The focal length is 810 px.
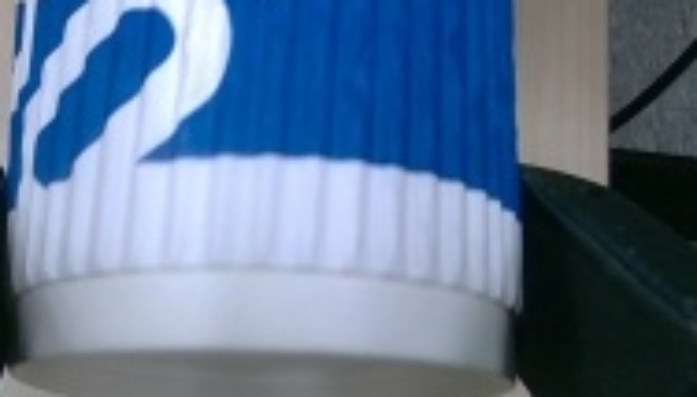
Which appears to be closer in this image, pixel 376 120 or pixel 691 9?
pixel 376 120

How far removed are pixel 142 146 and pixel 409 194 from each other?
2.4 cm

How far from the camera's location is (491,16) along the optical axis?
92 millimetres

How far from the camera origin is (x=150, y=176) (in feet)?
0.22

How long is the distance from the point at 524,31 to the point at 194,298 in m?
0.19

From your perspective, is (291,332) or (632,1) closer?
(291,332)

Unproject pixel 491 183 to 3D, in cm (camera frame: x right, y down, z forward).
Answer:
(1.3, -0.1, 8.0)

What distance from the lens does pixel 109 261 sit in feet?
0.23

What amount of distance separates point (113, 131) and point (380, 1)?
0.03 meters

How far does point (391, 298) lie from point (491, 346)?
0.047ft

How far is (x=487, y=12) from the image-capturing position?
0.305ft

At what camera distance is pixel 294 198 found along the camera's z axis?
0.07 meters

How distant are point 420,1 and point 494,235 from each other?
0.02 meters

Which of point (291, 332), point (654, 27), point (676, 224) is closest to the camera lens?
point (291, 332)

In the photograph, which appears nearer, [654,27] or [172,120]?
[172,120]

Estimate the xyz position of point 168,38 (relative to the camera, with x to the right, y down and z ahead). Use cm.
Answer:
(-1.6, -1.4, 6.9)

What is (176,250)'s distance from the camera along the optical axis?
0.07 metres

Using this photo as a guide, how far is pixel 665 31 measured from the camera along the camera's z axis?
1027mm

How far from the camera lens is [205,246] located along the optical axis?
0.07 metres

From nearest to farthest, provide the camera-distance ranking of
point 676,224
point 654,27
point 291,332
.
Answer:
point 291,332 → point 676,224 → point 654,27

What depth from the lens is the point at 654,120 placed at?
0.99 metres

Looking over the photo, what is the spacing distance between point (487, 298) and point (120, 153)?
3.6 centimetres

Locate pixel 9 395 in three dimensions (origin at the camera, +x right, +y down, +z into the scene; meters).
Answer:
(-0.079, 0.047, 0.179)
